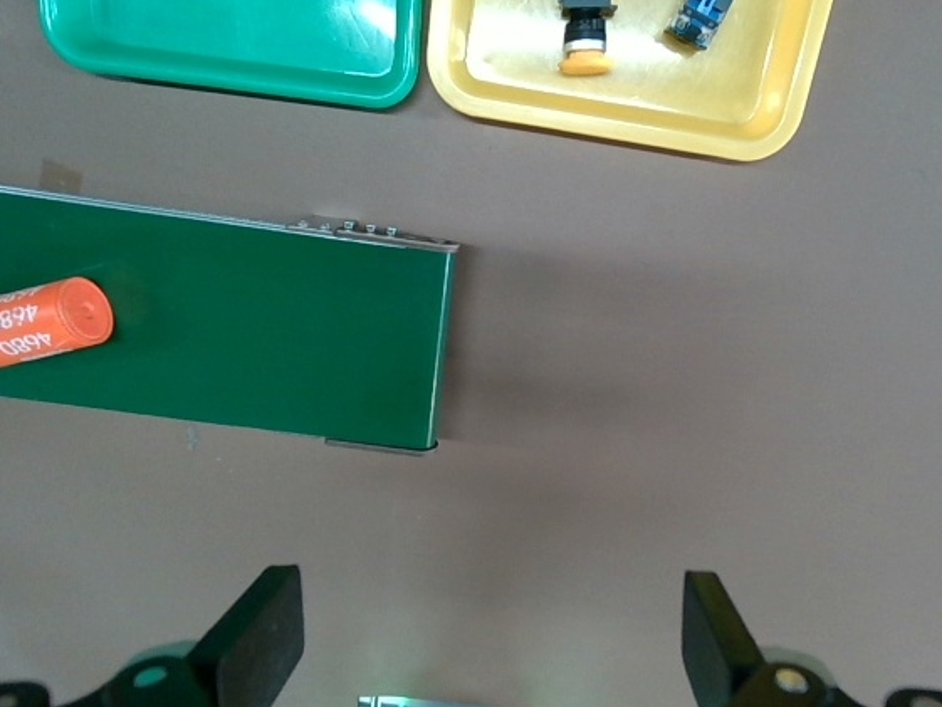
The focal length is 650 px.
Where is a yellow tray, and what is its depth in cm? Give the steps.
Position in the image: (729, 99)
Opposite edges: (429, 52), (816, 52)
Size in pixels = 816 - 429 = 387 px
Real size ≈ 26.7 cm
Distance = focal length · real size / size in pixels = 650 · 26.7 / 387 = 44.8 cm
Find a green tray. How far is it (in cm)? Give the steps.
Position in the image: (314, 24)
Opposite edges: (44, 26), (418, 26)
Size in pixels = 418 - 44 = 374 px
Real size ≈ 25.1 cm
Distance = focal length · real size / size in pixels = 650 · 25.1 / 374 = 43.6 cm
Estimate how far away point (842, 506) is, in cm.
58.5
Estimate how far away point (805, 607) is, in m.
0.62
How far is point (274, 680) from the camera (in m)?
0.13
